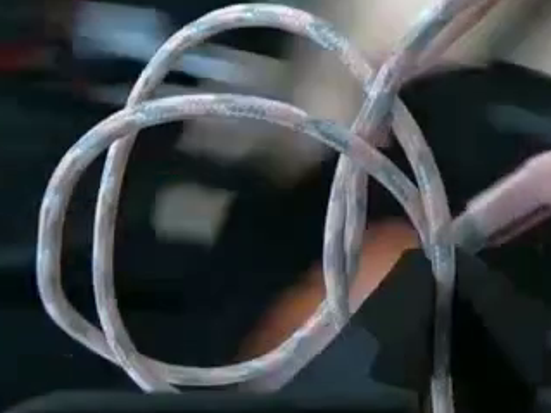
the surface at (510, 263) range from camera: 263 mm.
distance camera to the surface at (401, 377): 60 mm.
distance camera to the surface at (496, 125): 278 mm.
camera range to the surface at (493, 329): 69 mm.
